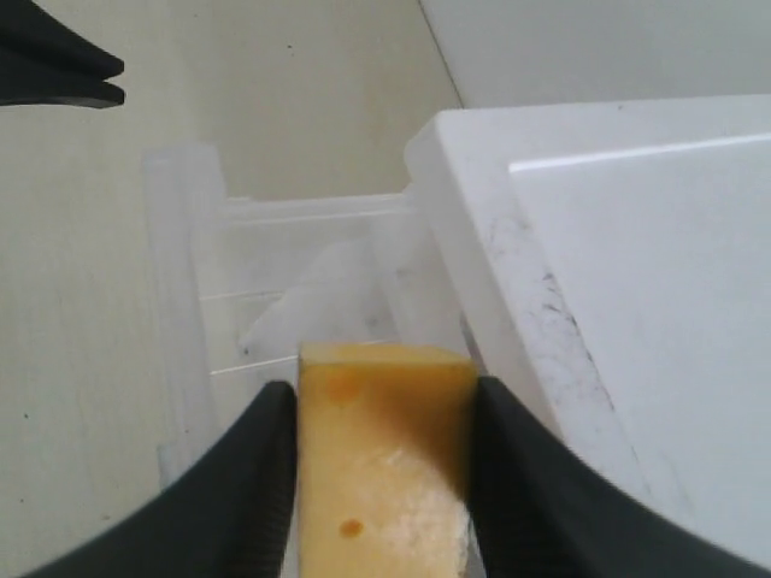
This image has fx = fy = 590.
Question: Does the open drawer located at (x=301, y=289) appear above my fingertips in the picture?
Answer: Yes.

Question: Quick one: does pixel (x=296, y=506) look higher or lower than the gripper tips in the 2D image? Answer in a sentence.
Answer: Pixel (x=296, y=506) is lower in the 2D image.

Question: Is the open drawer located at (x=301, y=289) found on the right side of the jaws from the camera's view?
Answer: No.

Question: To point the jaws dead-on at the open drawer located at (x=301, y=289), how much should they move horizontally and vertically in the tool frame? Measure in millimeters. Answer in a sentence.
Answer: The sideways and vertical offset from the gripper's axis to the open drawer located at (x=301, y=289) is 49 mm to the left and 80 mm down.

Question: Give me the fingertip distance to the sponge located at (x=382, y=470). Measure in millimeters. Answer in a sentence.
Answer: Right now, the sponge located at (x=382, y=470) is 14 mm from the gripper tips.

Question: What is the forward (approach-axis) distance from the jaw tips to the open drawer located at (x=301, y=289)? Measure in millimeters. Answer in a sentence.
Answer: Depth-wise, along the approach, the open drawer located at (x=301, y=289) lies in front of the fingers by 256 mm.

